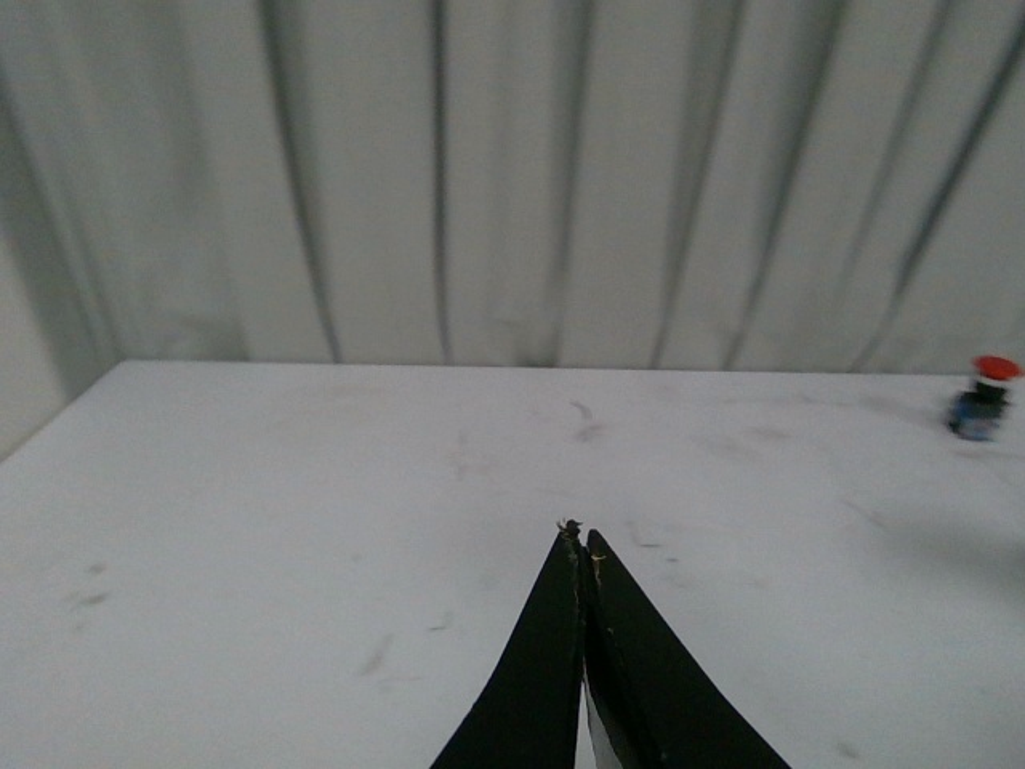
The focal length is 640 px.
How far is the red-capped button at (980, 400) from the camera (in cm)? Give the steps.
Actual size ≈ 8.2 cm
Edge pixels: (964, 440), (1000, 357)
Size in pixels = √((1000 − 964)² + (440 − 357)²) = 90 px
Depth = focal length × actual size / size in pixels = 640 × 8.2 / 90 = 58.3 cm
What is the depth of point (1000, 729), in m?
0.358
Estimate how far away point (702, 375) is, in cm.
70.8
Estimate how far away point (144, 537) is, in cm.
47.8
